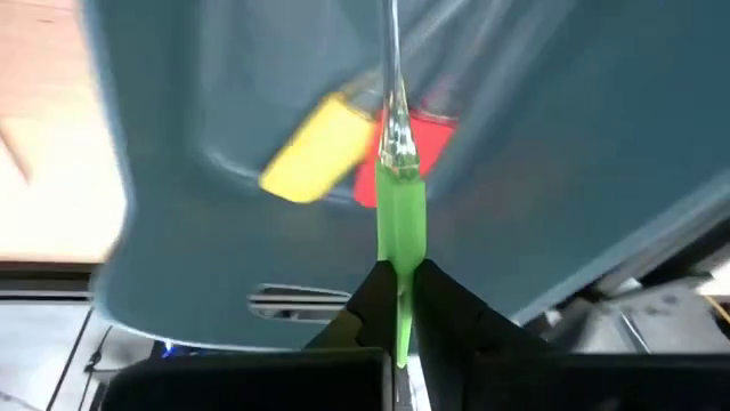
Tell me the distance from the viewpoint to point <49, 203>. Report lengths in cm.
18.8 cm
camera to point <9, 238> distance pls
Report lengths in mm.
206 mm
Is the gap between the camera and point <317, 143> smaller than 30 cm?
Yes
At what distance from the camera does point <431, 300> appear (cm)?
8.0 cm
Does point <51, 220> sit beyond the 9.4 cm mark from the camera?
Yes
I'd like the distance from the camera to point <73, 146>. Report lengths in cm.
16.3 cm
